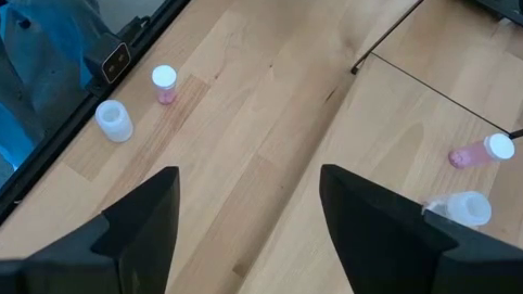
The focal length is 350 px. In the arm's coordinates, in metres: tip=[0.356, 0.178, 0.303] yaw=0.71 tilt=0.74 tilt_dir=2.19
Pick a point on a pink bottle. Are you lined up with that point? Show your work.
Pink bottle: pixel (494, 150)
Where the gripper would land, going straight down: (205, 241)
Error right in the image ≈ 0.284 m
Error up in the image ≈ 0.084 m
Image right, in the arm's axes = (cos(yaw), sin(yaw)) = (cos(0.71), sin(0.71)) = (0.758, 0.652)
Image up, in the arm's axes = (-sin(yaw), cos(yaw)) = (-0.652, 0.758)
Move = error right · image right + error up · image up = 0.284 · (0.758, 0.652) + 0.084 · (-0.652, 0.758) = (0.161, 0.249) m
Goal = tip + move = (0.356, 0.178) + (0.161, 0.249) = (0.517, 0.427) m
Length of the move = √(0.161² + 0.249²) = 0.297 m
Lined up (within 0.02 m)? 0.297 ≥ 0.02, so no
